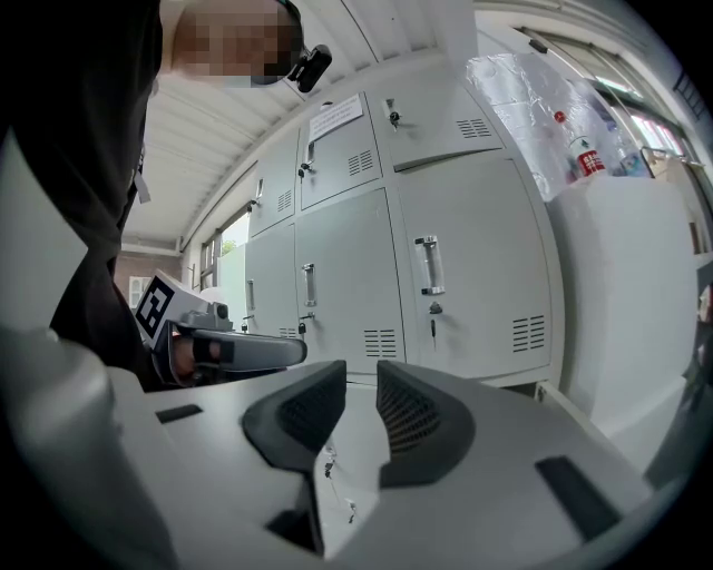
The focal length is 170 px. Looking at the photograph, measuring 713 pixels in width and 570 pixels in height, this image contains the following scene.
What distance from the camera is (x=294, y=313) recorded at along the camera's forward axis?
468mm

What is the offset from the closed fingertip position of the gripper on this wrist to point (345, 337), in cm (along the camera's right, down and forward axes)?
(-2.4, 7.8, 27.4)

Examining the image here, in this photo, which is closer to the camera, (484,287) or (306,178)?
(484,287)

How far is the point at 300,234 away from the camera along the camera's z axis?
18.41 inches

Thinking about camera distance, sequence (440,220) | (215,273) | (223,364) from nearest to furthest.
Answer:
1. (223,364)
2. (440,220)
3. (215,273)

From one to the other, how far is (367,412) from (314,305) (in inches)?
11.56

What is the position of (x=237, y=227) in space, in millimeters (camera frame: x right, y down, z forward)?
(-2135, -957, 2512)

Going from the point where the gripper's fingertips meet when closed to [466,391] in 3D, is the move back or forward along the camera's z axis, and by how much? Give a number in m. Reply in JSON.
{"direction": "back", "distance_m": 0.046}

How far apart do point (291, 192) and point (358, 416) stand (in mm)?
699

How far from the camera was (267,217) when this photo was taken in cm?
56.3

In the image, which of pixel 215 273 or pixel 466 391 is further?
pixel 215 273

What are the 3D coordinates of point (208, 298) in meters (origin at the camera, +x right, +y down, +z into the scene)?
(-1.432, 0.162, 1.286)

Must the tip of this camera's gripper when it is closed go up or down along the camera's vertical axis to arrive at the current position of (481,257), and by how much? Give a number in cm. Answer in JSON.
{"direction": "up", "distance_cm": 9.6}

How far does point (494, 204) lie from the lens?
25.0cm

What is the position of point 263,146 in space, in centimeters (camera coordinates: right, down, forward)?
(-106.9, -151.6, 142.4)

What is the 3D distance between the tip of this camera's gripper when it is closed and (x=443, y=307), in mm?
237

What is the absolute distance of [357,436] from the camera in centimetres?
34.1

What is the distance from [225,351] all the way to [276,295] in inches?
16.67

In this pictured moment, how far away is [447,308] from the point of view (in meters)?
0.280

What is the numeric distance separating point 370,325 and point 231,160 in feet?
9.598

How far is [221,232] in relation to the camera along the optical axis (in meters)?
2.888

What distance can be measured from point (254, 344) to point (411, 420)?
0.408 feet

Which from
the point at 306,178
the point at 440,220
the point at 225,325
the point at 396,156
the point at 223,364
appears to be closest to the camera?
the point at 223,364

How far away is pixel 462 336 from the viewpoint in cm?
26.5

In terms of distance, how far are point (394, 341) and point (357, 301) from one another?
12.0cm

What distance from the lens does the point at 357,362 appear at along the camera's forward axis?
0.367 meters

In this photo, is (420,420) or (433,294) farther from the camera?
(433,294)
